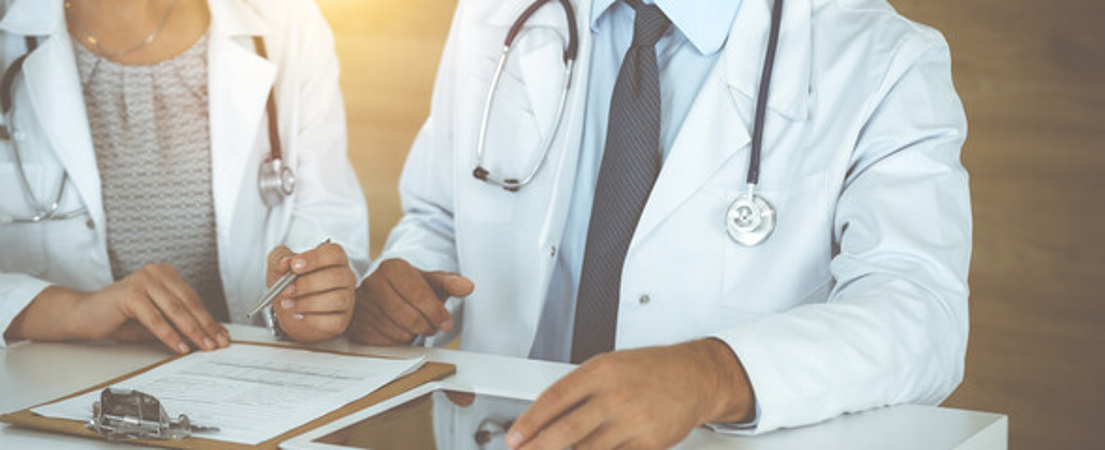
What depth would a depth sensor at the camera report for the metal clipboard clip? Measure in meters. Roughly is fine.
1.2 m
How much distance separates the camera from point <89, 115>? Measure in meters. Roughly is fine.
1.7 m
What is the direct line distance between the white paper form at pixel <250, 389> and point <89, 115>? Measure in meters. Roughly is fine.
0.6 m
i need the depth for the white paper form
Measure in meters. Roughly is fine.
1.3 m
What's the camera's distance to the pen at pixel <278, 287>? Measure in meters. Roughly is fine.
1.4 m
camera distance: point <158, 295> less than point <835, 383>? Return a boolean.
false
